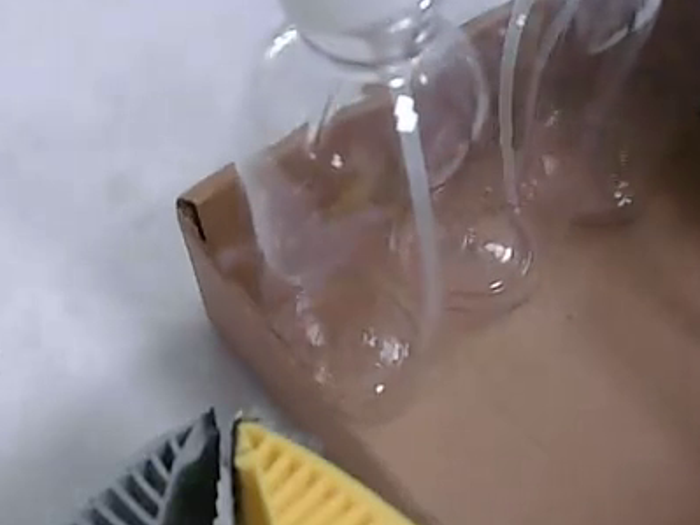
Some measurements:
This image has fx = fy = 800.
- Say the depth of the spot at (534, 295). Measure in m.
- Maybe 0.190 metres.
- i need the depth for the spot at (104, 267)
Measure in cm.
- Depth: 18.3 centimetres.
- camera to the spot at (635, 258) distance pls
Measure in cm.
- Its depth is about 19.8 centimetres.
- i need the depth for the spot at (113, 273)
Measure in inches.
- Maybe 7.2 inches.
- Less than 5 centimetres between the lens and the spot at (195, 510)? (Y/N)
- N
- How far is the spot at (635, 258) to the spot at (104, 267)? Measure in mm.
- It comes to 126 millimetres.
